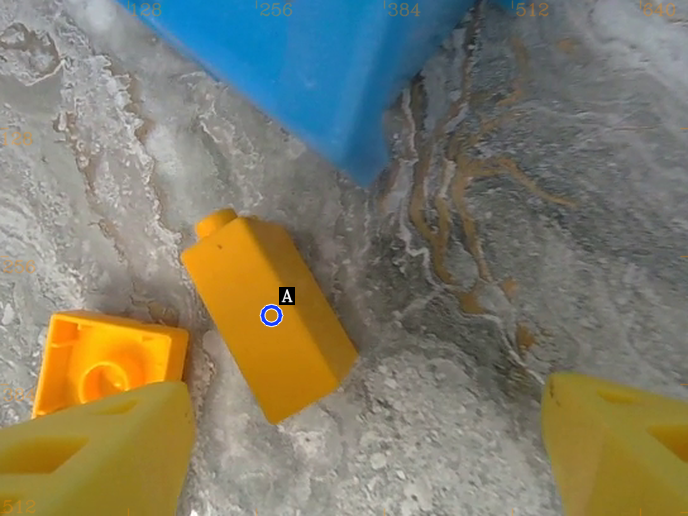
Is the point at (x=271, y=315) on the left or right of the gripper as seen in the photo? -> Left.
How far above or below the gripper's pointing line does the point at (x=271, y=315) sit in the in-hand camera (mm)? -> Up 14 millimetres.
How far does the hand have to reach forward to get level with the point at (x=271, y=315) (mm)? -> Approximately 8 millimetres.
